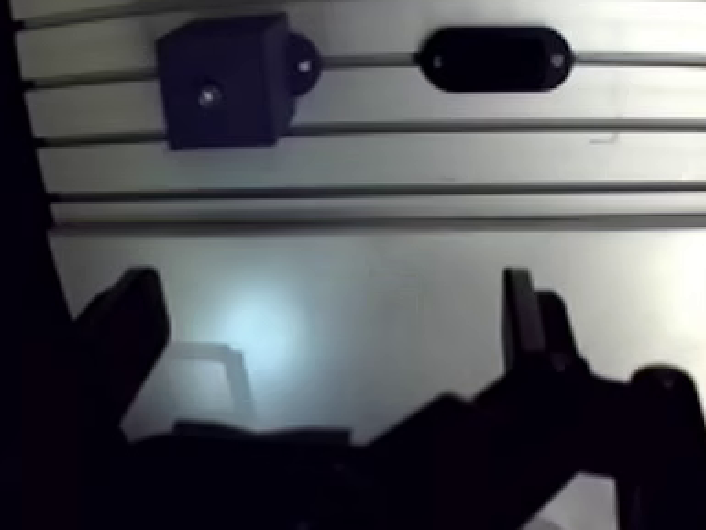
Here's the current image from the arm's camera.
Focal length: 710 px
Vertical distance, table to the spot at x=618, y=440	39.3 cm
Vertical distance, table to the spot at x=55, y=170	0.0 cm
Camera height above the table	48.8 cm
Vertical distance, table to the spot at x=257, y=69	6.9 cm
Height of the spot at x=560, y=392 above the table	39.4 cm
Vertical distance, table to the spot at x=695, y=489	41.9 cm
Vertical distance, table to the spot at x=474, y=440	41.0 cm
